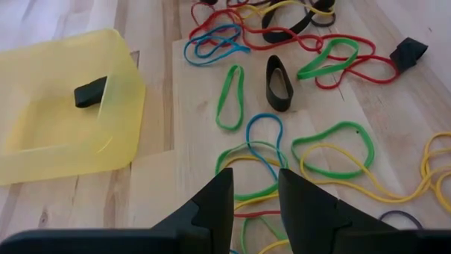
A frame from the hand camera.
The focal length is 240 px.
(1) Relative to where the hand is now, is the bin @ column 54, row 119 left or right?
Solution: left
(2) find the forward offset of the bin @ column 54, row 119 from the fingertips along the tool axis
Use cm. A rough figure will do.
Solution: 17 centimeters
